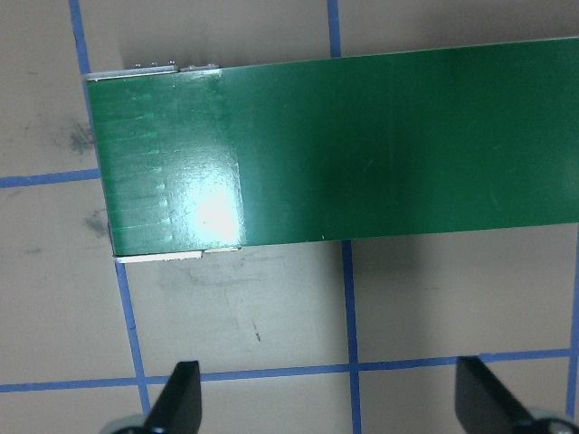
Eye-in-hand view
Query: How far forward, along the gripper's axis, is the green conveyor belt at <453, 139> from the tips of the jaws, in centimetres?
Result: approx. 20.3 centimetres
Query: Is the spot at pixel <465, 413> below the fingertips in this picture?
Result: yes
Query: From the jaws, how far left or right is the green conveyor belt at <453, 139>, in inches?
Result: right by 4.9 inches
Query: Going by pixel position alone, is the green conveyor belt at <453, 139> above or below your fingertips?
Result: above
